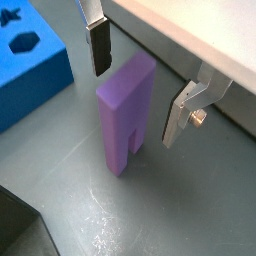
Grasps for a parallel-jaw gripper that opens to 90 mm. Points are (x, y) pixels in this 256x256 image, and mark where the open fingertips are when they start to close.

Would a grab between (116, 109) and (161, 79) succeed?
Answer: No

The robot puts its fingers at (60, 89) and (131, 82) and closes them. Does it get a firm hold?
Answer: No

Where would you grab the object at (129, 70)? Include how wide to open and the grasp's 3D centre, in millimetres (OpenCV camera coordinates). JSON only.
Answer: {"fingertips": [[87, 116], [164, 104]], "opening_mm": 74, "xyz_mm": [2, -13, 148]}

